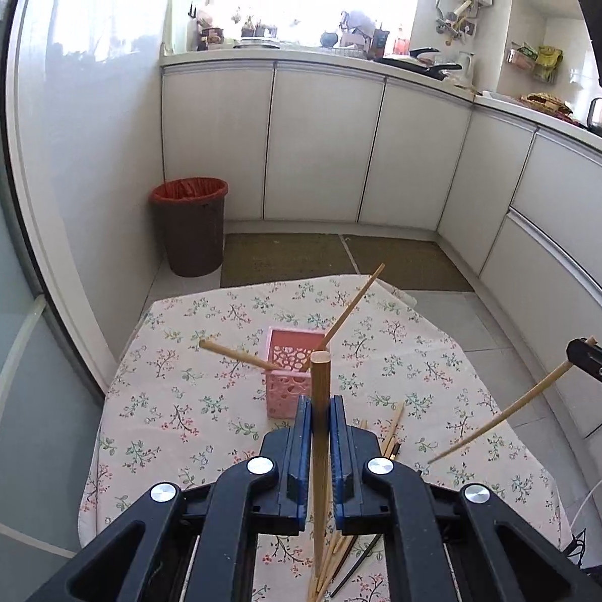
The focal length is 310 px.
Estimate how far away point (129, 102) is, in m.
0.54
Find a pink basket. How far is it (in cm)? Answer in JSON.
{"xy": [287, 349], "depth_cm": 41.0}
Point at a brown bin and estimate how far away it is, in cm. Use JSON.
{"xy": [189, 205], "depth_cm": 82.0}
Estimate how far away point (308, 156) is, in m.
1.04
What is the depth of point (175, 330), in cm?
49.2
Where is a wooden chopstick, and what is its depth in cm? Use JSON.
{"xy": [567, 365], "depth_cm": 18.0}
